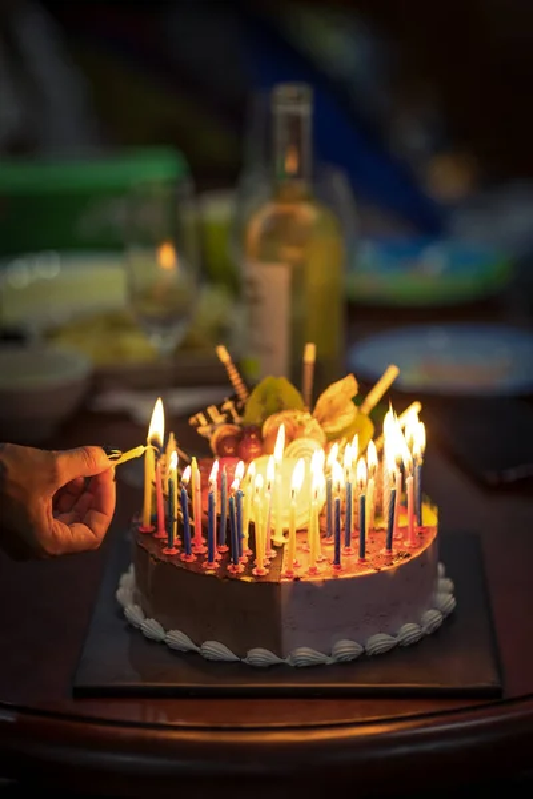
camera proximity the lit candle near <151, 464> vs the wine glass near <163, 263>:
the lit candle
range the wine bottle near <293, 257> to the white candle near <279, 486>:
0.6 m
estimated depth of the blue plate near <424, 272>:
2.5 m
